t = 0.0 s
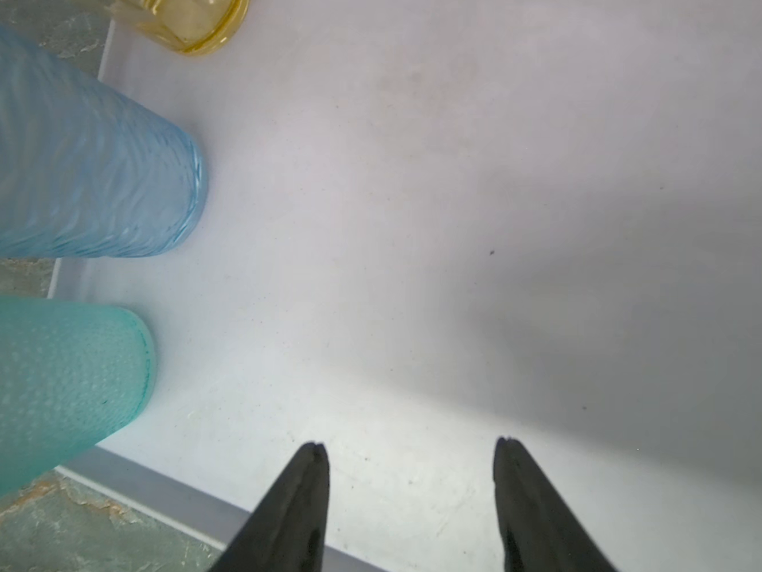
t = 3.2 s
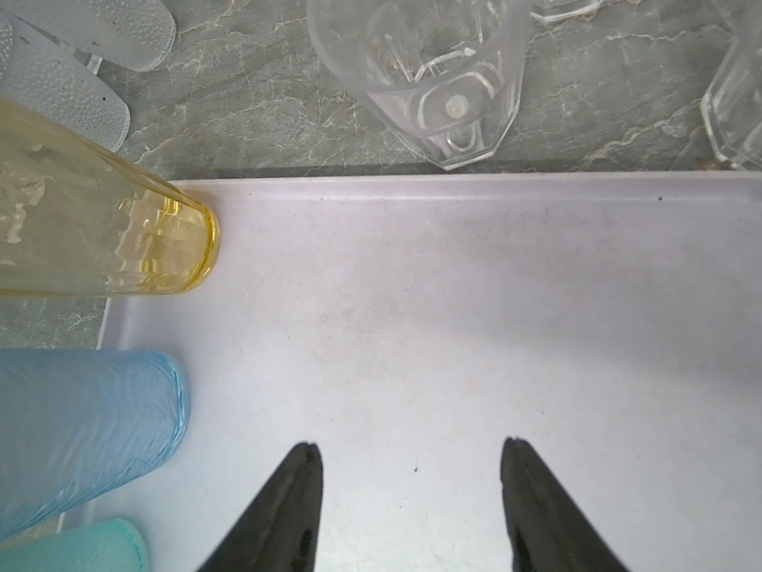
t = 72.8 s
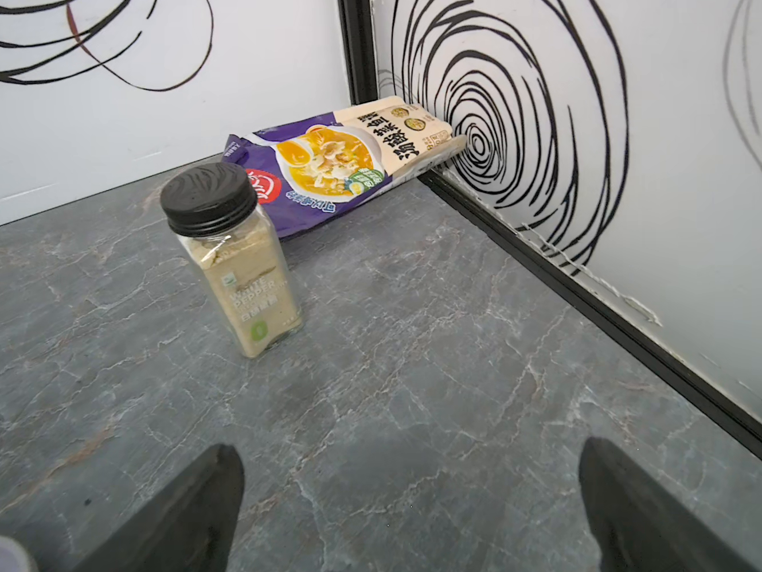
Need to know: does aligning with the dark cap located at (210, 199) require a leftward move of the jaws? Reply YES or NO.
YES
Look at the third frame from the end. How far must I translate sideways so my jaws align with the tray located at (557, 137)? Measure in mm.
right by 62 millimetres
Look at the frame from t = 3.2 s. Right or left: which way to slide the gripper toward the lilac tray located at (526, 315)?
right
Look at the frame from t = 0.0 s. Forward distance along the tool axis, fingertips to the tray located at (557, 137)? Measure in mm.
approx. 93 millimetres
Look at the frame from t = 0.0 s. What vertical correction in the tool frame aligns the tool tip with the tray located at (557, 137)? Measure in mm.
up by 52 millimetres
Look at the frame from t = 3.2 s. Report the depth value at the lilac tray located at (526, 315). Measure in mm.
approx. 184 millimetres
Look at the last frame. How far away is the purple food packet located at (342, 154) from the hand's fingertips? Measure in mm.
approx. 322 millimetres
